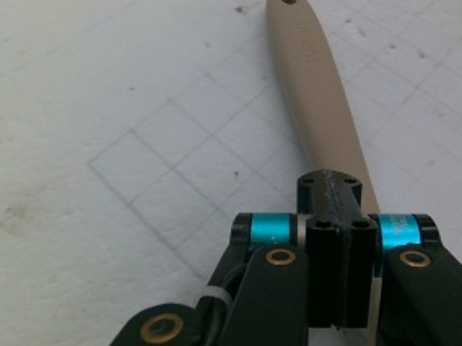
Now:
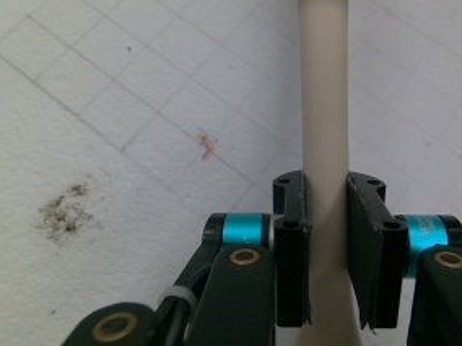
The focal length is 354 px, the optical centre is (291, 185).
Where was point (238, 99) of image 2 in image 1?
hidden
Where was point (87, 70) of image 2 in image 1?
[189, 195]
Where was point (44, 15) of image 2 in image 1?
[148, 130]
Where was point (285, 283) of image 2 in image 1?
on the gripper
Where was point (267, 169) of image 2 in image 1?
hidden
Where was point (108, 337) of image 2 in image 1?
on the gripper
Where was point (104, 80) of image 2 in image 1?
[208, 208]
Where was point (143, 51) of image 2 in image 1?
[252, 177]
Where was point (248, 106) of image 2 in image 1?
hidden
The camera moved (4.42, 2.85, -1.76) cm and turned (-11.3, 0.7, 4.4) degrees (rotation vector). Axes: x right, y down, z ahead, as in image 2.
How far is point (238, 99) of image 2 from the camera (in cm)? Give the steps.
Same point in image 1: hidden, so can't triangulate
Depth ~ 14.3 cm
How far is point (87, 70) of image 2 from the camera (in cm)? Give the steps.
Same point in image 1: (189, 195)
Lens distortion: small
Without the rotation = (189, 195) rotated by (11.3, -0.7, -4.4) degrees = (181, 133)
Disparity in x = 181 - 87 = 94 px
Pixels from centre = 181 - 291 = -110 px
Depth = (focal length * move right - pixels from centre * move ahead) / disparity = (354 * 4.42 - (-110) * (-1.76)) / 94 = (1564.68 - 193.6) / 94 = 1371.08 / 94 = 14.6 cm
